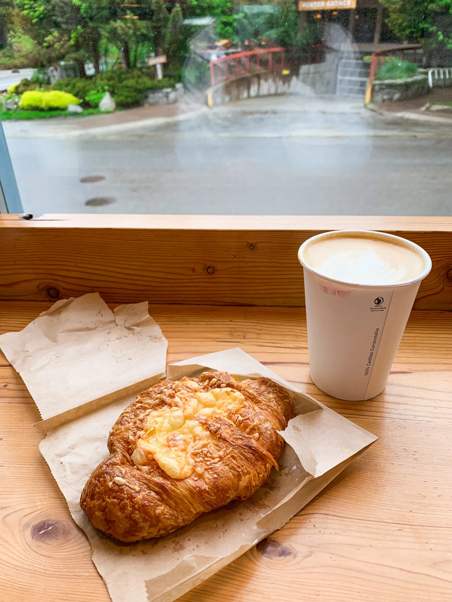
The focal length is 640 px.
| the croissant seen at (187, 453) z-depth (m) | 0.407 |
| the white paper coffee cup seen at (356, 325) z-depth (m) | 0.435 |
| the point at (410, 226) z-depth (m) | 0.556 |
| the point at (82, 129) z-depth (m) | 0.607 |
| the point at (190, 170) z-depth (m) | 0.626 |
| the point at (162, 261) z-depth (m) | 0.582 |
